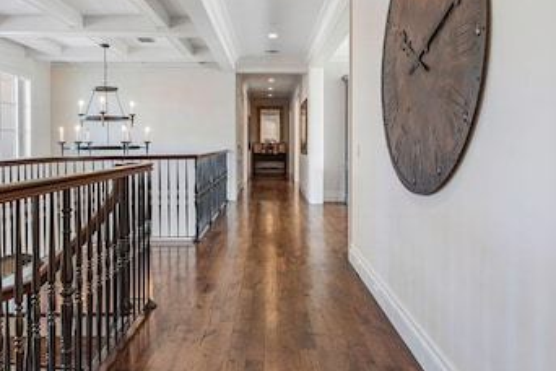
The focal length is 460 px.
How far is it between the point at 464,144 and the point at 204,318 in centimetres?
198

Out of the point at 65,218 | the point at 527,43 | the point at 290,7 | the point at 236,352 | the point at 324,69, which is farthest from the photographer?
the point at 324,69

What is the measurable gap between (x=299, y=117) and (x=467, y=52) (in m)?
8.64

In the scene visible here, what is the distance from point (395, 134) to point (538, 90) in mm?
1276

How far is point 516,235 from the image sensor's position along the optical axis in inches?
58.7

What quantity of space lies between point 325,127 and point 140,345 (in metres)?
5.95

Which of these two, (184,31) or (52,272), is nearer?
(52,272)

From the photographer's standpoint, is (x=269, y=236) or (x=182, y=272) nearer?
(x=182, y=272)

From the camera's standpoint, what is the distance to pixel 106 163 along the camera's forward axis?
8.51 meters

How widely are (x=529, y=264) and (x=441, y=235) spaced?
68 centimetres

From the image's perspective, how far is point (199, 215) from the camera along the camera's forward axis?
5415mm

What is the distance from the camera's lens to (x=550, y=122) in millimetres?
1290

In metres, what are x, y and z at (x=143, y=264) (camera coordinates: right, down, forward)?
(-0.92, 0.53, 3.21)

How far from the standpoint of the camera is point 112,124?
884 centimetres

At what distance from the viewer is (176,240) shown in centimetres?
534

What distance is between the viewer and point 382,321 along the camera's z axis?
9.67ft

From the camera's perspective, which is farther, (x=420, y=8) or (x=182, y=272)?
(x=182, y=272)

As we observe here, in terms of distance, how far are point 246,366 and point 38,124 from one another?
24.6 feet

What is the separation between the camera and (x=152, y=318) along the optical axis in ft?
9.97

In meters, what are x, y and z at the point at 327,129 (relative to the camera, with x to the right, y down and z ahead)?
(0.86, -1.00, 8.04)

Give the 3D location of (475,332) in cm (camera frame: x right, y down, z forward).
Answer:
(74, 55, 180)

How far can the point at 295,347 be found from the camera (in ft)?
8.55

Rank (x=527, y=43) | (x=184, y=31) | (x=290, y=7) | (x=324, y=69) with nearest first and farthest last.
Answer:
(x=527, y=43), (x=290, y=7), (x=184, y=31), (x=324, y=69)
